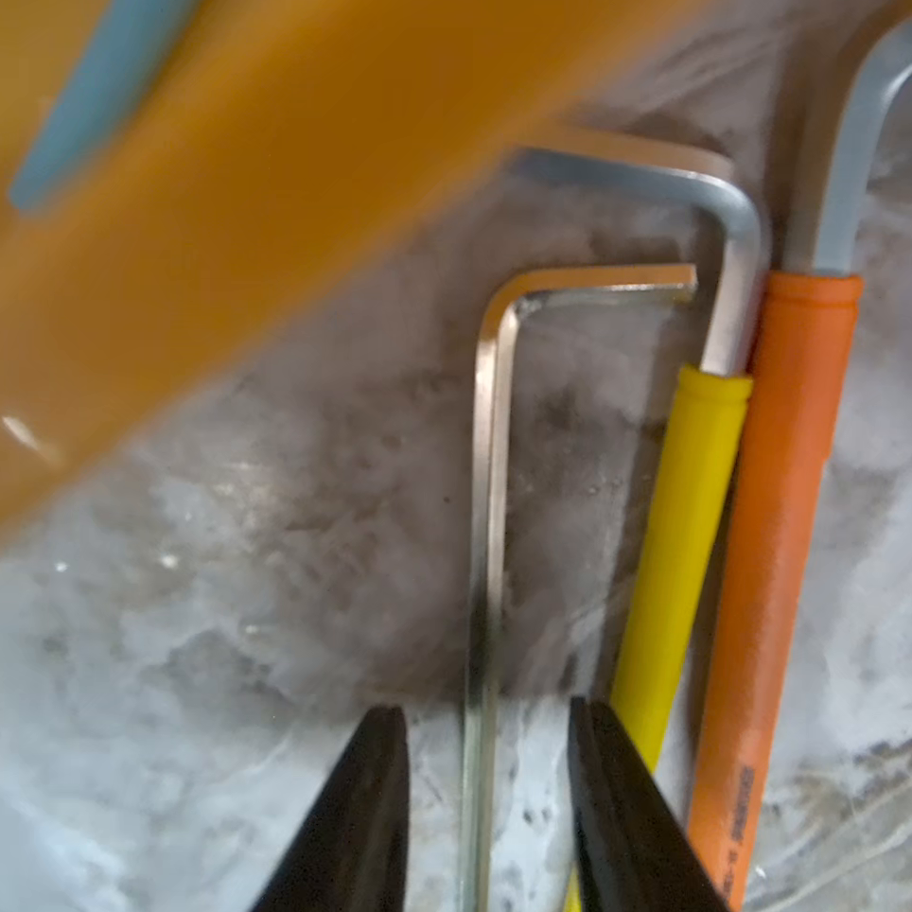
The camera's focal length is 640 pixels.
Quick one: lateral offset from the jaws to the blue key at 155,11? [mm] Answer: Left: 37 millimeters.
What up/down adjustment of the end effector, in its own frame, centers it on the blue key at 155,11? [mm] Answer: Up: 90 millimeters.
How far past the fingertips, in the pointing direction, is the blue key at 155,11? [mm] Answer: 16 millimeters.
